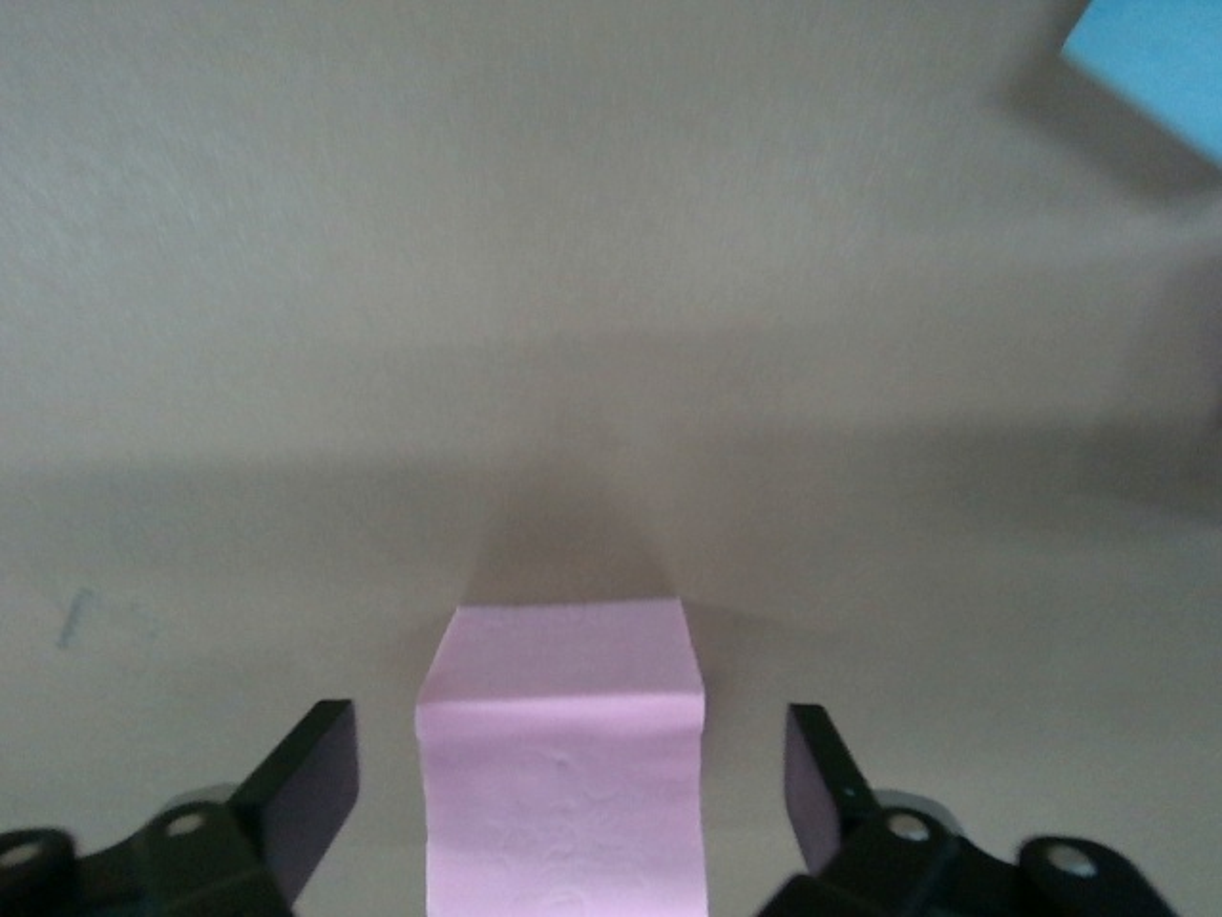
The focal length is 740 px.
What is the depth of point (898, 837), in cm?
10.3
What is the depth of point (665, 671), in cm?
16.1
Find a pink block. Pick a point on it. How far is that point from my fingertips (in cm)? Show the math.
Where the fingertips would meet: pixel (570, 746), depth ≈ 16.4 cm
Pink block: pixel (558, 711), depth ≈ 15.0 cm
Ahead = object depth − fingertip depth = 15.0 − 16.4 = -1.4 cm
Right of the fingertips ≈ -0.2 cm
Down from the fingertips ≈ -1.3 cm
Total distance = √(ahead² + right² + down²) = √((-1.4)² + (-0.2)² + (-1.3)²) = 1.9 cm
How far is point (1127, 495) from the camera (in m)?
0.204
